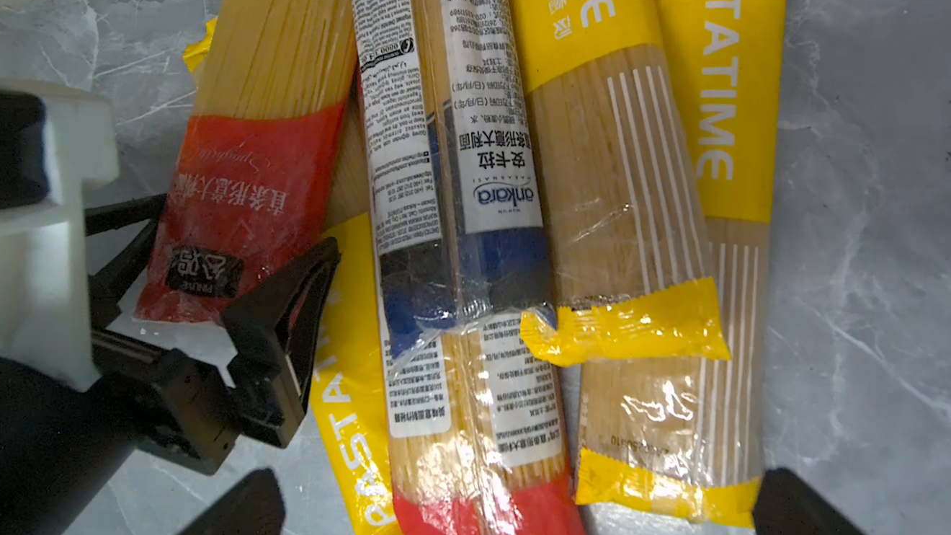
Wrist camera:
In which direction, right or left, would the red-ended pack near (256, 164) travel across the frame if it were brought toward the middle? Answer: right
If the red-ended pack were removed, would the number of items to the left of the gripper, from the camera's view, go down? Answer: yes
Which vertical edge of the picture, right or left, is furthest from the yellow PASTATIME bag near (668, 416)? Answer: left
